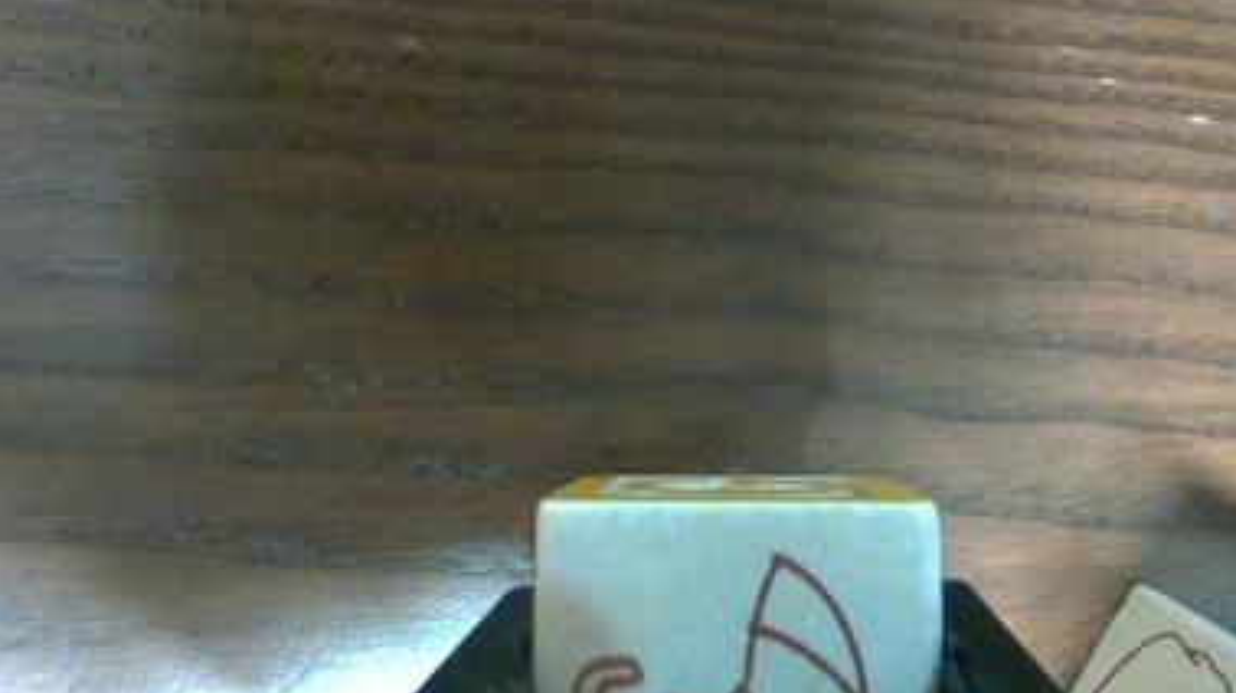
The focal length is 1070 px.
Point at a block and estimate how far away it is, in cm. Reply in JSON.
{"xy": [734, 590], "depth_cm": 7.7}
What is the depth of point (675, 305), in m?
0.113
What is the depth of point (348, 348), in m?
0.105
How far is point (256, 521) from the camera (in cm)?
10.5
